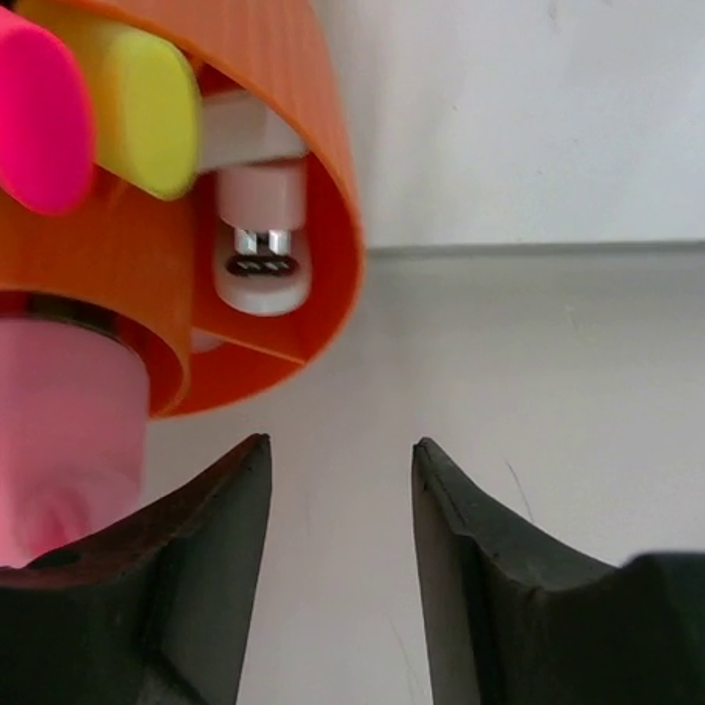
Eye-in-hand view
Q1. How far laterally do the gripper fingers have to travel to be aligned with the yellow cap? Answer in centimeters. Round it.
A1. For the yellow cap: 3 cm left.

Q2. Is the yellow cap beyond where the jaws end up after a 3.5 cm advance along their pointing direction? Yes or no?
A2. No

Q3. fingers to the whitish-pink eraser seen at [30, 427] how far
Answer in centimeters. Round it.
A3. About 7 cm from the whitish-pink eraser seen at [30, 427].

